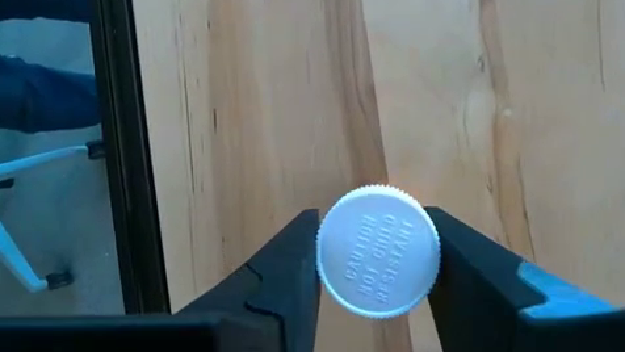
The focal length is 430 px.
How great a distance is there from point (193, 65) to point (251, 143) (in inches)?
1.58

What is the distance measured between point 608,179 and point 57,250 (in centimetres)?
142.7

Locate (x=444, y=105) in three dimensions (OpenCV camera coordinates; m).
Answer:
(0.045, -0.024, 0.142)

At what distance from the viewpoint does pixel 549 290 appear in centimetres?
6.4

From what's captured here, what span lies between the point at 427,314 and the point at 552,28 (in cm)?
10.4

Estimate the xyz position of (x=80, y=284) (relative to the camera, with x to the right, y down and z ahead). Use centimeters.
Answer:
(-65.6, 30.5, 125.5)

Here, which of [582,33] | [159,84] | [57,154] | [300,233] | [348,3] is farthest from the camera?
[57,154]

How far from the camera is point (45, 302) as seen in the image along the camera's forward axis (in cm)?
129.4

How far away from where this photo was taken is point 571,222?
13.2 centimetres

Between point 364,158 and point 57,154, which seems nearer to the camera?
point 364,158

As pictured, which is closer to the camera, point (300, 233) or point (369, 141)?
point (300, 233)

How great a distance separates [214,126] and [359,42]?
0.211ft

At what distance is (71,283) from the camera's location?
1263 mm

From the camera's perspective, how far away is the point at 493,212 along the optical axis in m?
0.14

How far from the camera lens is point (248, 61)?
0.16m

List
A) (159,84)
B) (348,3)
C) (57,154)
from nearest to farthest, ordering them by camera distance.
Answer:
(348,3) < (159,84) < (57,154)

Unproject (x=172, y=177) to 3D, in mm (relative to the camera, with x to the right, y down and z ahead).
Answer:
(-56, 1, 175)

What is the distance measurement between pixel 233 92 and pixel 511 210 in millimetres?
109

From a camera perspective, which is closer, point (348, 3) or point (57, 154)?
point (348, 3)

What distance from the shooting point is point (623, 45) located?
0.409 ft

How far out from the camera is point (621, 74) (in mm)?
125

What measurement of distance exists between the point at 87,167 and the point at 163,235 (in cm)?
119.3

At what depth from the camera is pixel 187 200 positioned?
0.568 ft
